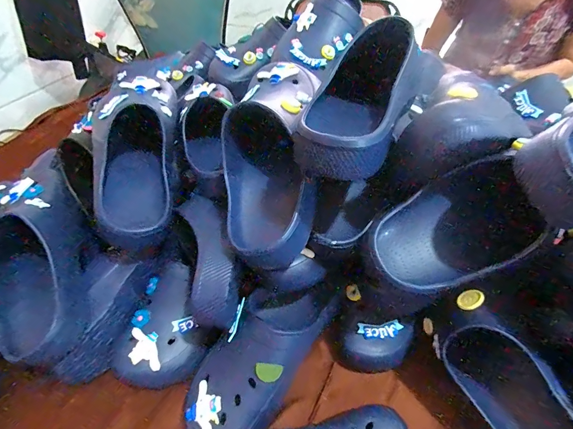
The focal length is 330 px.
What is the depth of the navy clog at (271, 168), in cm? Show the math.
Endpoints: (273, 62), (264, 270)
True size ≈ 27.0 cm
Size in pixels = √((273 - 264)² + (270 - 62)²) = 208 px
Distance from the camera = focal length · true size / size in pixels = 330 · 27.0 / 208 = 42.8 cm
